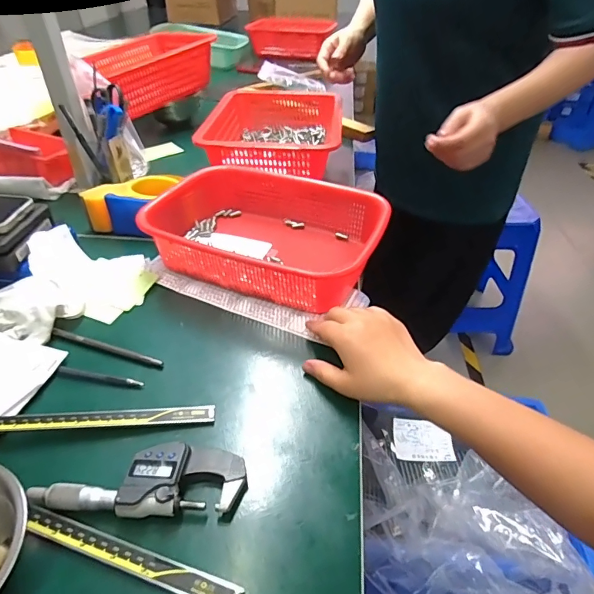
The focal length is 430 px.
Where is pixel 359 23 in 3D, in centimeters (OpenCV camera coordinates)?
(10.6, -47.0, 74.0)

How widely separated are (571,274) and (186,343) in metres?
1.731

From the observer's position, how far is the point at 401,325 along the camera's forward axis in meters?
0.412

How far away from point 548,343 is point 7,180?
5.731ft

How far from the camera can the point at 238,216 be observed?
65.6 centimetres

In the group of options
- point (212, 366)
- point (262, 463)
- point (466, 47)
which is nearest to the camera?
point (262, 463)

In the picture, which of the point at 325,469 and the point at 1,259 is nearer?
the point at 325,469

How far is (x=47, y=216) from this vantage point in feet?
1.779

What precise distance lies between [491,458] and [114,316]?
408 mm

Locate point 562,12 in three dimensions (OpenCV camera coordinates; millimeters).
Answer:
(347, -371, 563)

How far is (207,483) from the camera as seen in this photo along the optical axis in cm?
34.2

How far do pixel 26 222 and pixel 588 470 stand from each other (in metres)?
0.600

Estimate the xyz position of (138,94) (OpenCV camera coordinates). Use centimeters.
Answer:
(-30.7, -39.2, 83.5)

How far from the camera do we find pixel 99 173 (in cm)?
67.3

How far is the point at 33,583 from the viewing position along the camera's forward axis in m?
0.299

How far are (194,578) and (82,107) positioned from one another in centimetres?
64.5

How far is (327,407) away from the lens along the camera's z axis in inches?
15.98

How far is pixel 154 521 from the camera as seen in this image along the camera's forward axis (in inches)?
12.90

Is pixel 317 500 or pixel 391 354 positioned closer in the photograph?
pixel 317 500

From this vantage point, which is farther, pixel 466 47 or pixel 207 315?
pixel 466 47

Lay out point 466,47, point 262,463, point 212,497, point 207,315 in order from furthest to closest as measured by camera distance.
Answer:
point 466,47 > point 207,315 > point 262,463 > point 212,497

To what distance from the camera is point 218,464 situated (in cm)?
35.3

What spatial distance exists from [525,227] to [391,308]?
1.471 ft
